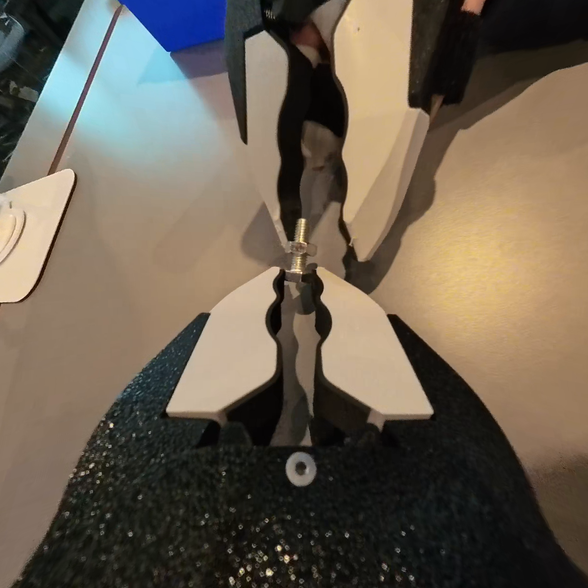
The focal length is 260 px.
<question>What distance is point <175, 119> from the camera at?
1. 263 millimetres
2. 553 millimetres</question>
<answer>1.</answer>
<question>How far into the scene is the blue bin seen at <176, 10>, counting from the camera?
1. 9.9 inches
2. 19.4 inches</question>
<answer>1.</answer>
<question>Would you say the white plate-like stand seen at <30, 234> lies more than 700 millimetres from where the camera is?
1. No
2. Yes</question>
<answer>1.</answer>
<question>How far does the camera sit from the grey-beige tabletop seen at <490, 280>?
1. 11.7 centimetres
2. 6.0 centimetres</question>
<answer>1.</answer>
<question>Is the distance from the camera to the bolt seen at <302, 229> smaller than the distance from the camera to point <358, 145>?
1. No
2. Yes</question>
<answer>1.</answer>
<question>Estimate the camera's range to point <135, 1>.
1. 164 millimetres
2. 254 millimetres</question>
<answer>2.</answer>
